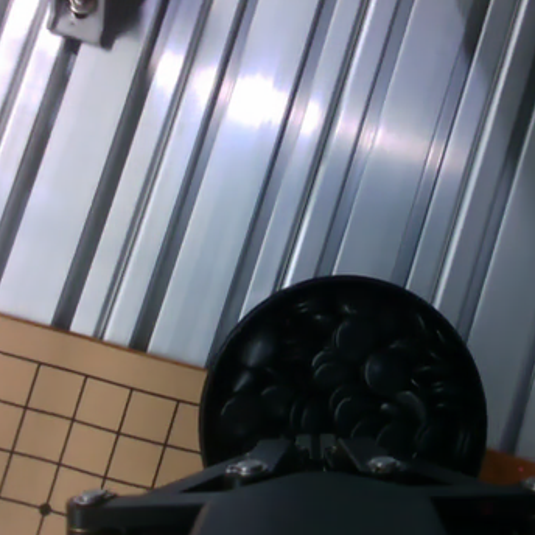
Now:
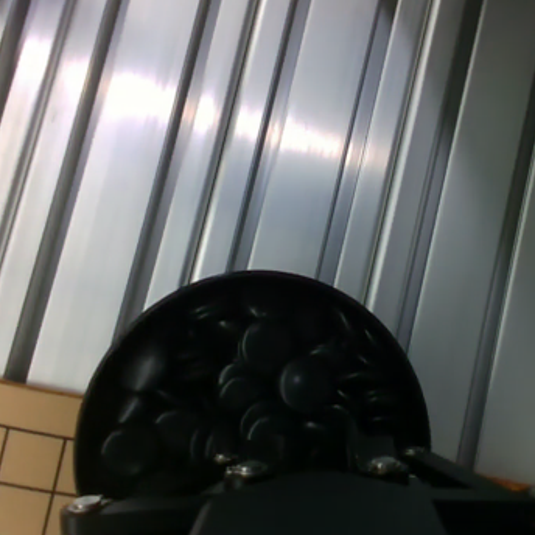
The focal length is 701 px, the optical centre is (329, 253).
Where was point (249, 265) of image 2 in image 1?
[337, 263]
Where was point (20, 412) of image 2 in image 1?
[142, 377]
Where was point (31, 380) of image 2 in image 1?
[151, 350]
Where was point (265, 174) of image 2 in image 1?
[354, 182]
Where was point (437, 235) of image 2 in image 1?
[497, 251]
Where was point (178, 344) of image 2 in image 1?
[283, 331]
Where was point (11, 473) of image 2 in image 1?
[132, 427]
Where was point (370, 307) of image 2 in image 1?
[435, 309]
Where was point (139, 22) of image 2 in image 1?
[254, 52]
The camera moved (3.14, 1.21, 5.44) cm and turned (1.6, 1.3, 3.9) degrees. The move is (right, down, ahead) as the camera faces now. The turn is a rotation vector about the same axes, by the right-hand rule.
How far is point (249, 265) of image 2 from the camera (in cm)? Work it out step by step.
Same point in image 1: (337, 263)
Lens distortion: small
With the camera's turn undone = (337, 263) rotated by (-1.6, -1.3, -3.9) degrees = (322, 283)
Disparity in x = 322 - 249 = 73 px
Pixels from centre = 322 - 329 = -7 px
Depth = (focal length * move right - pixels from centre * move ahead) / disparity = (701 * 3.14 - (-7) * 5.44) / 73 = (2201.14 - (-38.08)) / 73 = 2239.22 / 73 = 30.7 cm
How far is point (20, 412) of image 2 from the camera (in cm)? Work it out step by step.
Same point in image 1: (142, 377)
Lens distortion: small
With the camera's turn undone = (142, 377) rotated by (-1.6, -1.3, -3.9) degrees = (133, 411)
Disparity in x = 133 - 20 = 113 px
Pixels from centre = 133 - 329 = -196 px
Depth = (focal length * move right - pixels from centre * move ahead) / disparity = (701 * 3.14 - (-196) * 5.44) / 113 = (2201.14 - (-1066.24)) / 113 = 3267.38 / 113 = 28.9 cm
